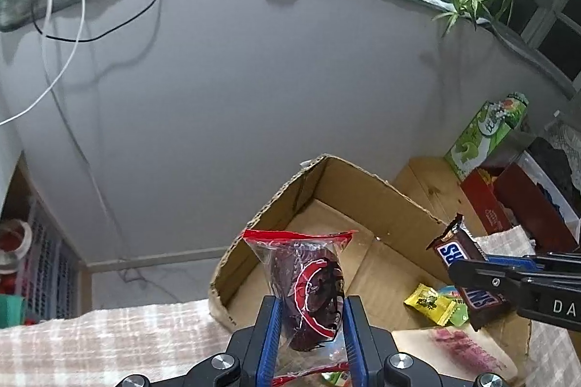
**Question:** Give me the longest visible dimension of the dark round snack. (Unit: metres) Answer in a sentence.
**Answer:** It's about 0.041m long.

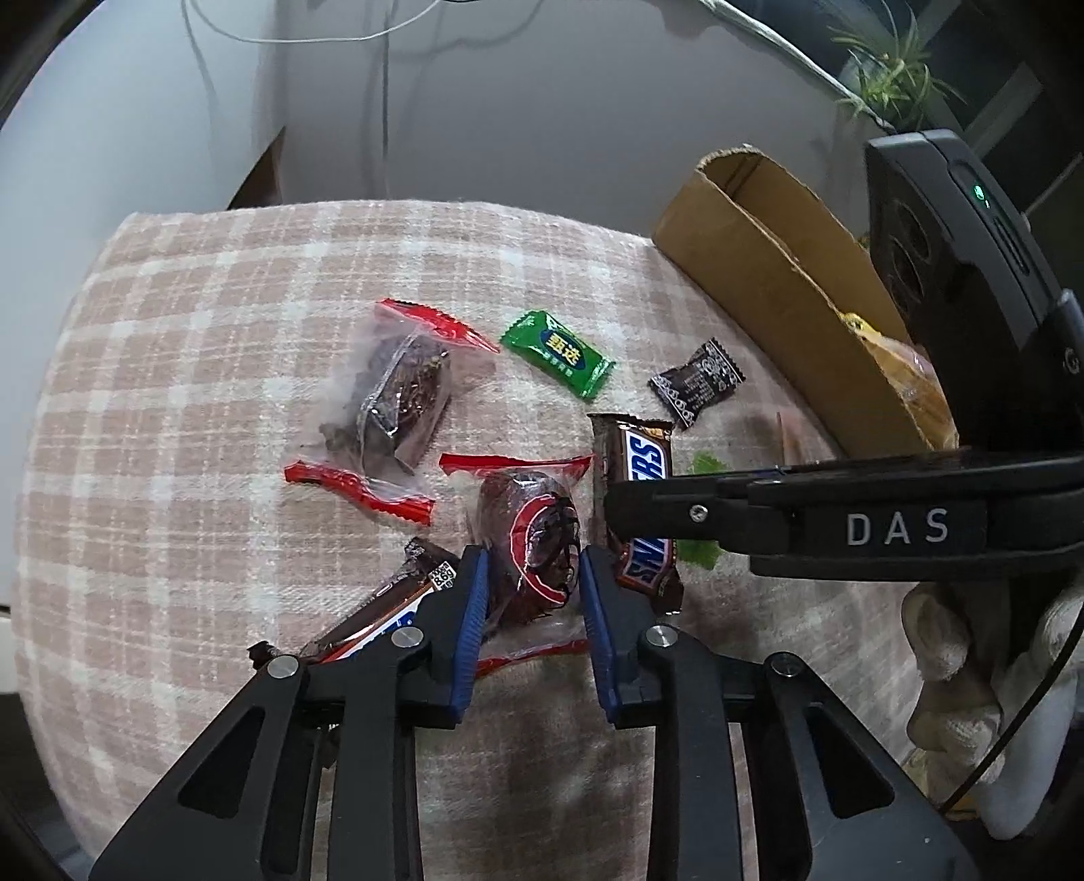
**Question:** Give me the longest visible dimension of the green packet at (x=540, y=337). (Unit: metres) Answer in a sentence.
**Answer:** It's about 0.045m long.

